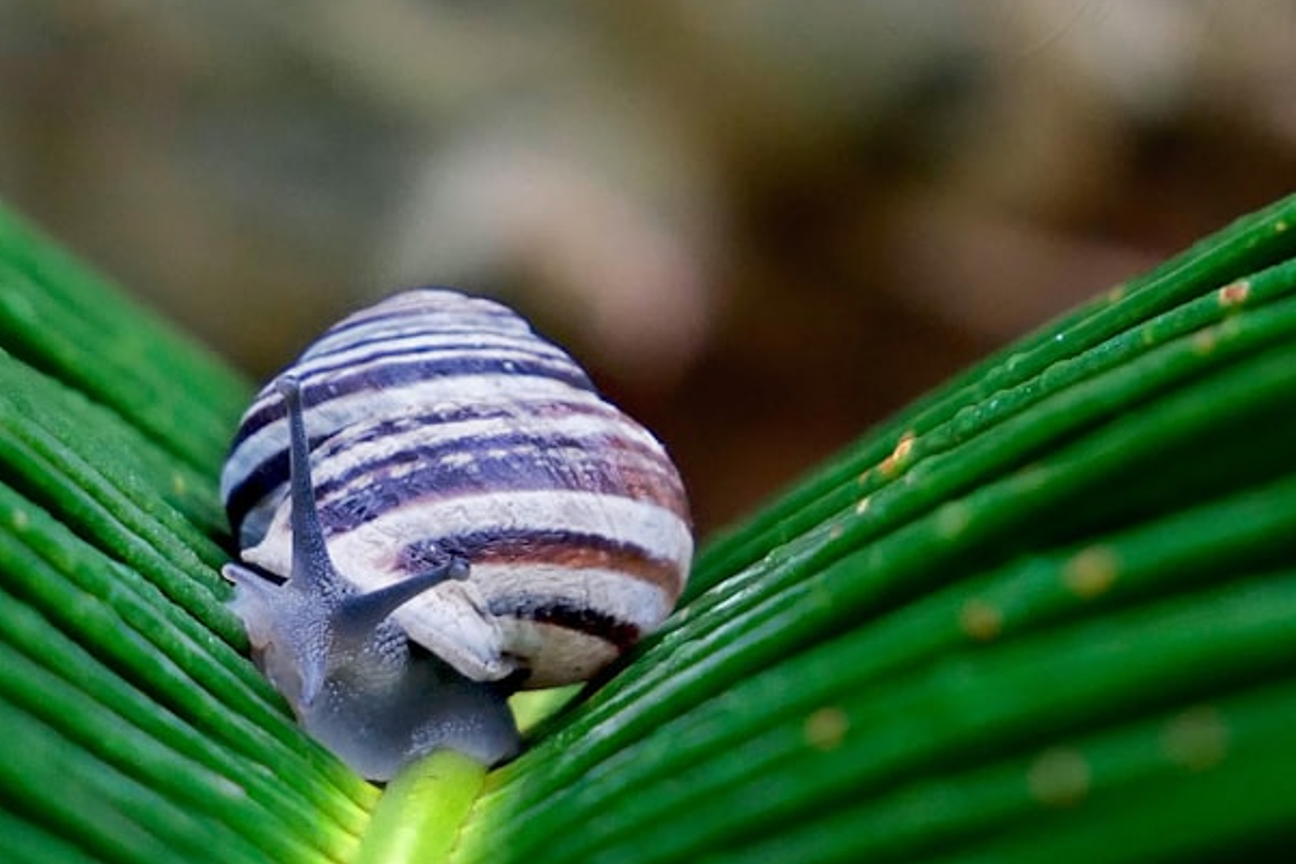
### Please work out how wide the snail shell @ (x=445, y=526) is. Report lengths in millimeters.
The snail shell @ (x=445, y=526): about 17 mm.

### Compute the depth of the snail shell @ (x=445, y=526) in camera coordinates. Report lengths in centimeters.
Roughly 8.9 cm.

